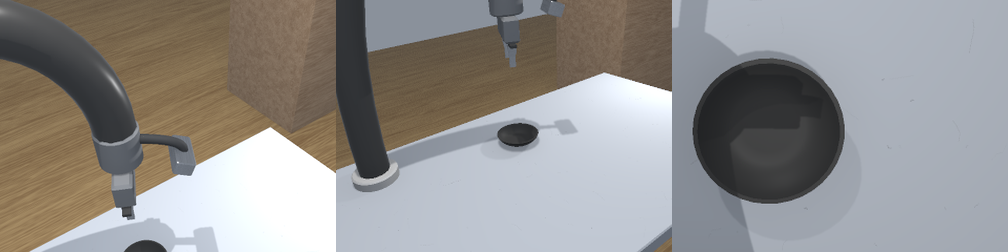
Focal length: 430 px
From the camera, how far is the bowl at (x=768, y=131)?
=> 11in
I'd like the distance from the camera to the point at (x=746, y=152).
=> 11in
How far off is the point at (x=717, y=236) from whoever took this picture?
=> 12in
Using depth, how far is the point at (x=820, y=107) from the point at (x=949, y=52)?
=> 4in
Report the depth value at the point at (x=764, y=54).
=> 10in
